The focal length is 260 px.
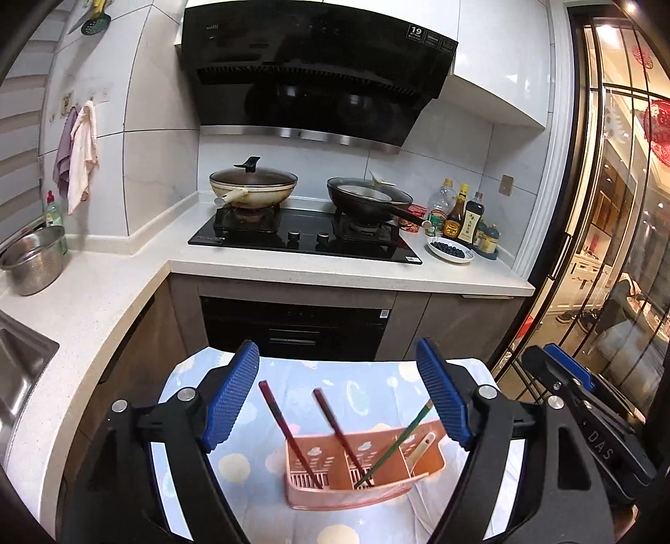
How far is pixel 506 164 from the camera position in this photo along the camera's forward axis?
0.981 m

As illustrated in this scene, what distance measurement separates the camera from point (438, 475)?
286 millimetres

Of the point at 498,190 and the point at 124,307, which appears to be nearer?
the point at 124,307

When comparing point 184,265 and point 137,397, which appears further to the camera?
point 184,265

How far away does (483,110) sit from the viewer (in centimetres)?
87.5

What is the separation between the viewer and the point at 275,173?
2.769ft

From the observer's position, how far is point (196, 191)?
1054 mm

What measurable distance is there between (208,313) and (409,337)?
0.676 m

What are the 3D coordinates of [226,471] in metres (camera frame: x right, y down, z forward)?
(-0.152, 0.279, 0.253)

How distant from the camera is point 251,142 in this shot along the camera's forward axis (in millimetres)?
996

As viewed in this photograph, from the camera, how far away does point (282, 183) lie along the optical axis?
32.15 inches

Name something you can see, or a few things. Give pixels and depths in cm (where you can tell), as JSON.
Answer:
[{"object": "black wok", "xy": [369, 197], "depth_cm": 80.2}, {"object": "green chopstick", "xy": [402, 440], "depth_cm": 23.0}, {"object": "blue patterned cloth", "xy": [235, 473], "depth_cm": 25.5}, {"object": "pink utensil holder", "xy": [388, 494]}, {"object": "black hob", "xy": [306, 239], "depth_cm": 84.4}, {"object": "cream wok", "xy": [251, 186], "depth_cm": 73.4}]

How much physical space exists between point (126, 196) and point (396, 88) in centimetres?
92.0

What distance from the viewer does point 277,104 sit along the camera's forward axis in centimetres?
83.2

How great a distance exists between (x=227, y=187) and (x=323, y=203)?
0.523 meters

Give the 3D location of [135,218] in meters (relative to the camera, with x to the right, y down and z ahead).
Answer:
(-0.592, -0.158, 0.584)

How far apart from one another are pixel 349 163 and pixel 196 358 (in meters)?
1.002

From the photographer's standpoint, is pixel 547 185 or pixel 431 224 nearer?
pixel 547 185
